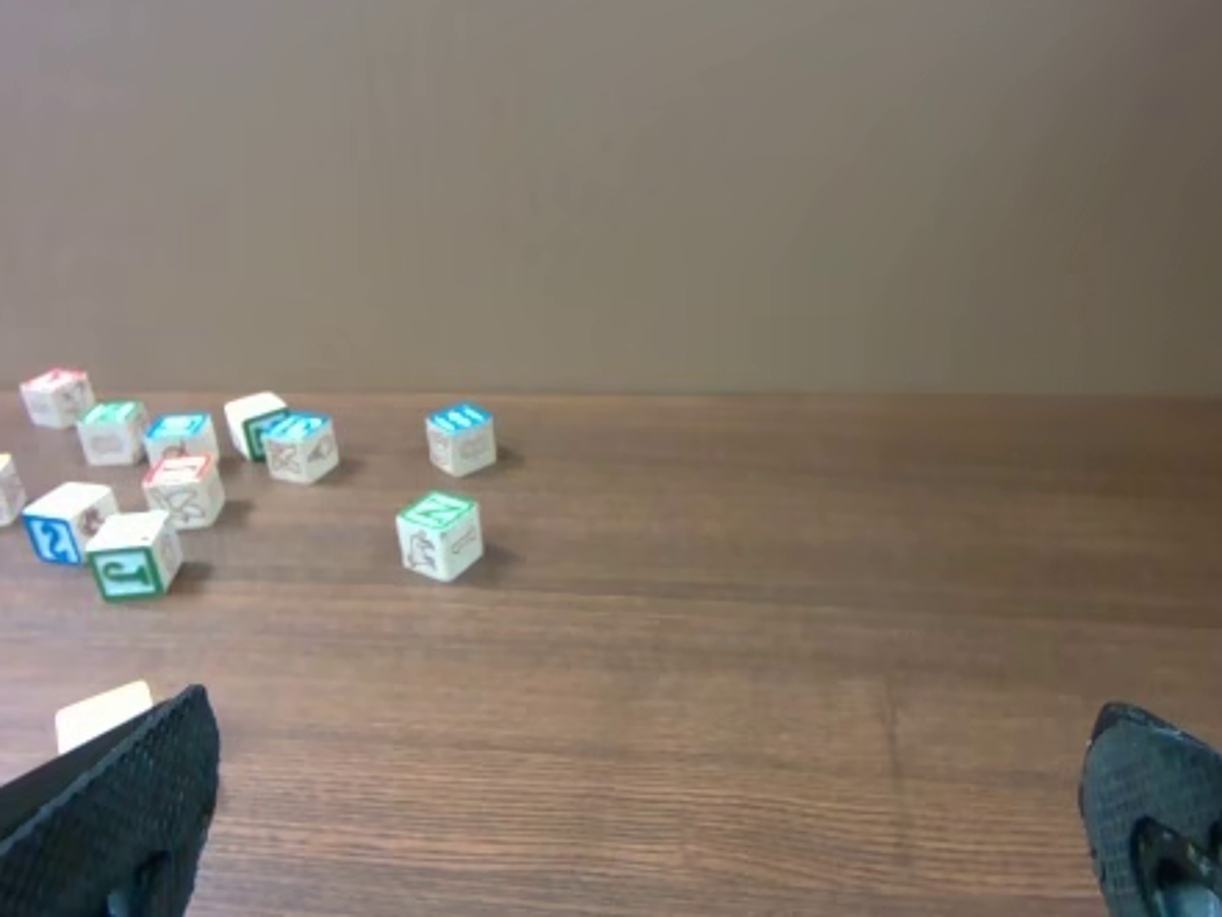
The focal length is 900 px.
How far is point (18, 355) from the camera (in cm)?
66.1
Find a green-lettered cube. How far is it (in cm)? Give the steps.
Pixel: (134, 552)
Edges: (131, 513), (139, 598)
Apparent size = sqrt((139 - 131)^2 + (598 - 513)^2) = 85 px
Physical size: about 4.1 cm
Distance from the camera = focal length * physical size / apparent size = 900 * 4.1 / 85 = 43.4 cm
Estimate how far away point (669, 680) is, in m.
0.366
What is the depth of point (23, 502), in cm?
50.5
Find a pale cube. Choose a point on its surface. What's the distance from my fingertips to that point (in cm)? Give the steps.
Where the fingertips would meet: pixel (649, 745), depth: about 9.5 cm
Pale cube: pixel (441, 519), depth: about 42.9 cm
Ahead = object depth - fingertip depth = 42.9 - 9.5 = 33.4 cm
Right of the fingertips: about -9.9 cm
Down from the fingertips: about 1.5 cm
Distance = sqrt(ahead^2 + right^2 + down^2) = sqrt(33.4^2 + (-9.9)^2 + 1.5^2) = 34.9 cm
